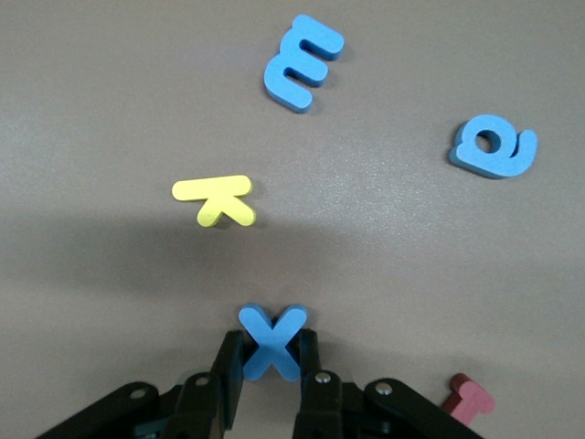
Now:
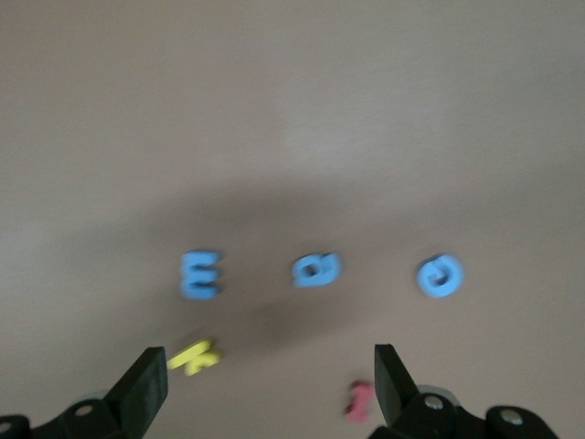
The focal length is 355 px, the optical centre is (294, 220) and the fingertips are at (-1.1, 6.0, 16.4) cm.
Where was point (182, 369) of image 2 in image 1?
[195, 208]
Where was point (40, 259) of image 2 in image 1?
out of view
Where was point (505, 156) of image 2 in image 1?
out of view
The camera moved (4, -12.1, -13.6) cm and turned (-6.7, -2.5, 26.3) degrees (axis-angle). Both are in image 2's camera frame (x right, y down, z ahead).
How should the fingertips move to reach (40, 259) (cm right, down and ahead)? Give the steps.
Same point in image 1: out of view, so can't triangulate
Depth by eye ~ 27.9 cm
Right of the camera ~ -20.2 cm
Down from the camera ~ 3.1 cm
From the fingertips = (right, down, depth) - fingertips = (-20.2, 3.1, 27.9) - (-1.1, 6.0, 16.4) = (-19.1, -2.9, 11.5) cm
Between the fingers? no
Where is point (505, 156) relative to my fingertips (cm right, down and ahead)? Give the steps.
Same point in image 1: out of view, so can't triangulate
Depth by eye ~ 27.1 cm
Right of the camera ~ 16.3 cm
Down from the camera ~ -5.0 cm
From the fingertips = (right, down, depth) - fingertips = (16.3, -5.0, 27.1) - (-1.1, 6.0, 16.4) = (17.4, -11.0, 10.7) cm
Between the fingers? no
